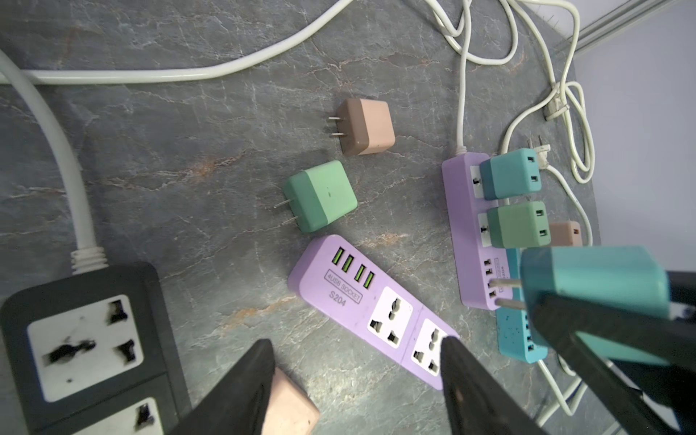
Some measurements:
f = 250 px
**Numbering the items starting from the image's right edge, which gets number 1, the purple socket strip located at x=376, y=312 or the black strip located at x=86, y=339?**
The purple socket strip

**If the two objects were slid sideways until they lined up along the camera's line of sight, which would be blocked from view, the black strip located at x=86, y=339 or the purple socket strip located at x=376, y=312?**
The purple socket strip

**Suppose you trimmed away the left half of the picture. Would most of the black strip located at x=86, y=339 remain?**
No

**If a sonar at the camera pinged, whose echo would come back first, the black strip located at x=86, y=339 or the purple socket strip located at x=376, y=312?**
The black strip

